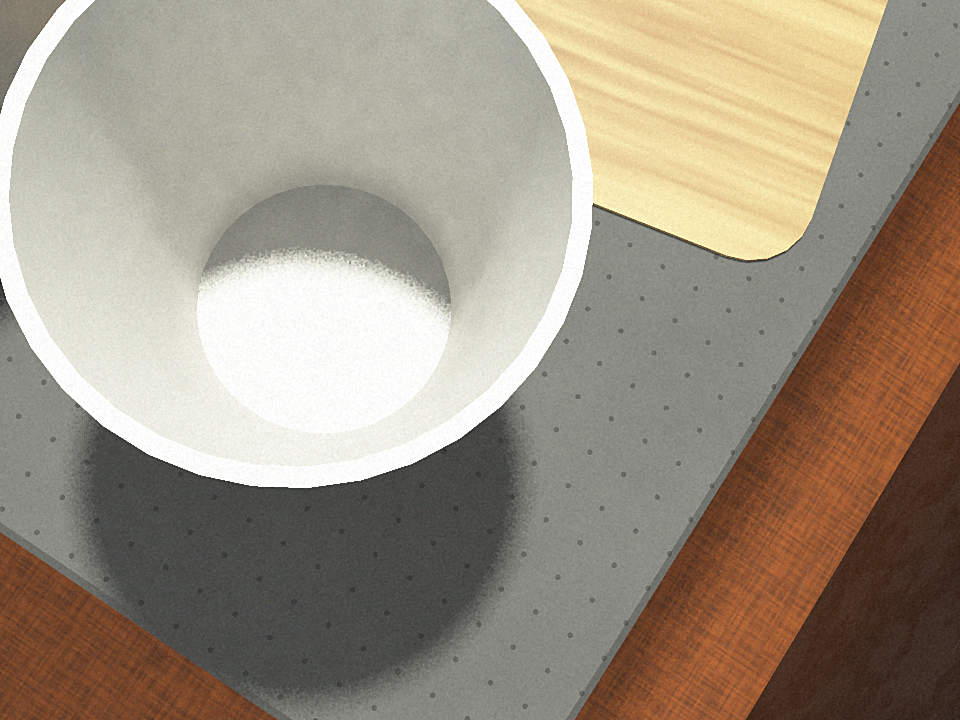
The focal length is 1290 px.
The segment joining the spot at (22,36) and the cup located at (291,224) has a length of 0.068 m.
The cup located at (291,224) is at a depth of 0.286 m.
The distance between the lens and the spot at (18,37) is 0.249 m.
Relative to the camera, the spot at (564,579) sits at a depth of 0.284 m.
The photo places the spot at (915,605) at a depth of 0.962 m.
